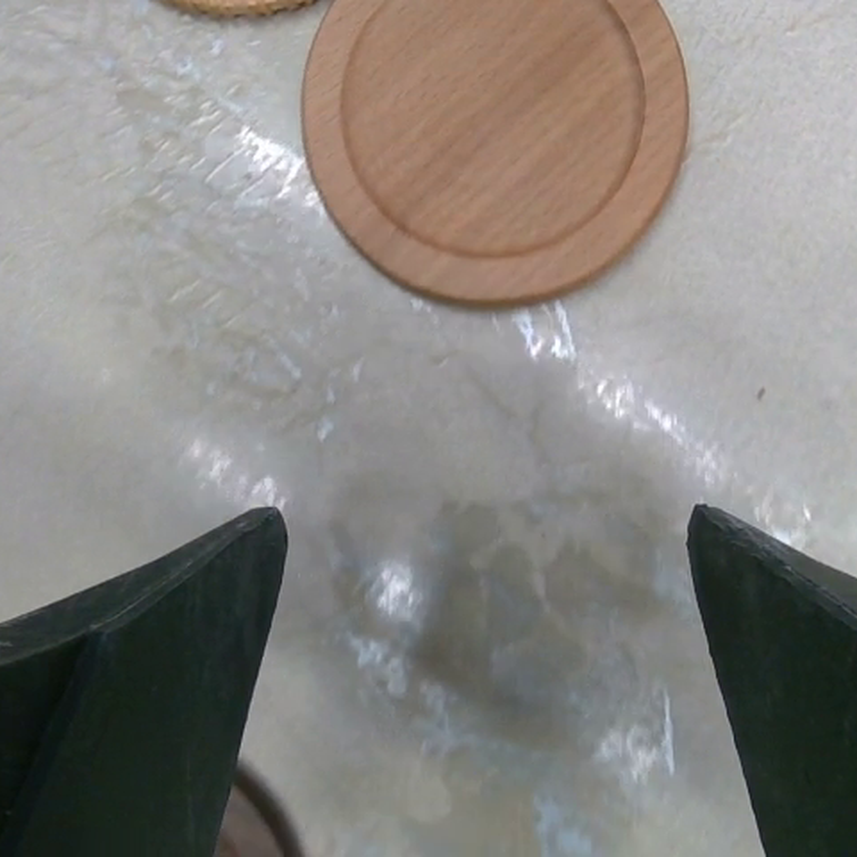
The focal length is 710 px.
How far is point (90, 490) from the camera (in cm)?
17.6
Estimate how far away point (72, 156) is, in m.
0.172
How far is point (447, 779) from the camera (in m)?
0.177
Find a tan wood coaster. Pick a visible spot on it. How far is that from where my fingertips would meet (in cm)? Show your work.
Where the fingertips would meet: pixel (484, 524), depth ≈ 14.9 cm
Tan wood coaster: pixel (495, 141), depth ≈ 16.2 cm
Forward = object depth - fingertip depth = 16.2 - 14.9 = 1.3 cm
Right of the fingertips ≈ 0.2 cm
Down from the fingertips ≈ -8.7 cm
Straight-line distance = √(forward² + right² + down²) = √(1.3² + 0.2² + (-8.7)²) = 8.8 cm
